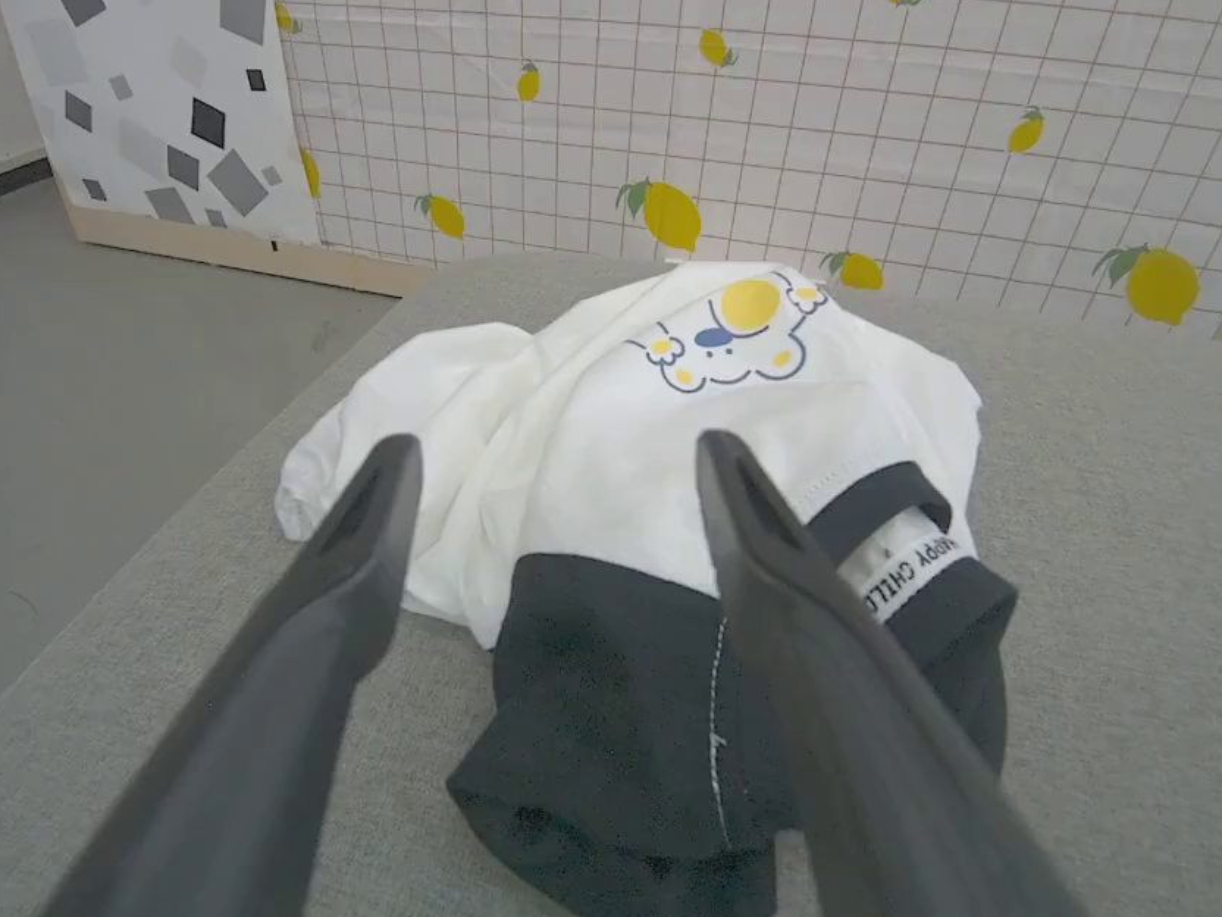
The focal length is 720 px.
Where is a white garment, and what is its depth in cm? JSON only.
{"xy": [555, 418], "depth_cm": 25.3}
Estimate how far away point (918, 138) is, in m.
0.849
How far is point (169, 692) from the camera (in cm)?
23.9
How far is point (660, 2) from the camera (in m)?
0.862
